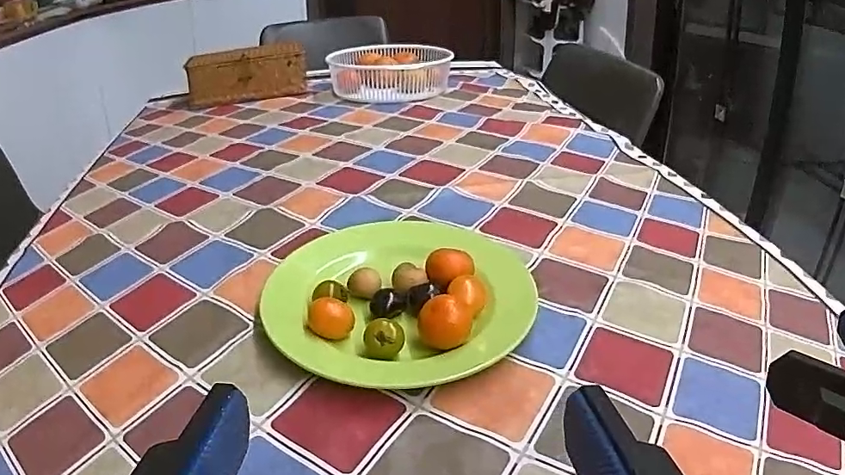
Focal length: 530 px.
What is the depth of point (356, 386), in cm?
35.6
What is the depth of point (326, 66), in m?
1.354
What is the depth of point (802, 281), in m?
0.438
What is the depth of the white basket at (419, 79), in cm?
104.7
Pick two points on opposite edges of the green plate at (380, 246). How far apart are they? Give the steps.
Physical span ≈ 21.7 cm
Opposite edges: (259, 305), (537, 305)
Span in the image = 537 − 259 = 278 px
